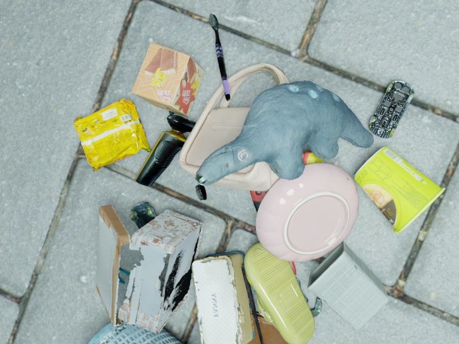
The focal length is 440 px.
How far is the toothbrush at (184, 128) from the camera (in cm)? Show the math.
Edges: (171, 111), (206, 199)
True size across the view ~ 18.0 cm
Apparent size = sqrt((206 - 171)**2 + (199 - 111)**2) = 95 px
Distance from the camera = focal length * true size / apparent size = 440 * 18.0 / 95 = 83.4 cm
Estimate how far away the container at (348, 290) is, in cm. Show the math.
Edges: (322, 260), (375, 314)
True size across the view ~ 13.1 cm
Apparent size = sqrt((375 - 322)**2 + (314 - 260)**2) = 76 px
Distance from the camera = focal length * true size / apparent size = 440 * 13.1 / 76 = 75.8 cm
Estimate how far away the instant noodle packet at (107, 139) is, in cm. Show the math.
Edges: (80, 144), (141, 122)
True size across the view ~ 12.2 cm
Apparent size = sqrt((141 - 80)**2 + (144 - 122)**2) = 65 px
Distance from the camera = focal length * true size / apparent size = 440 * 12.2 / 65 = 82.6 cm
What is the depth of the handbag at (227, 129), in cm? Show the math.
Edges: (254, 64), (254, 191)
True size across the view ~ 22.2 cm
Apparent size = 191 - 64 = 127 px
Distance from the camera = focal length * true size / apparent size = 440 * 22.2 / 127 = 76.9 cm
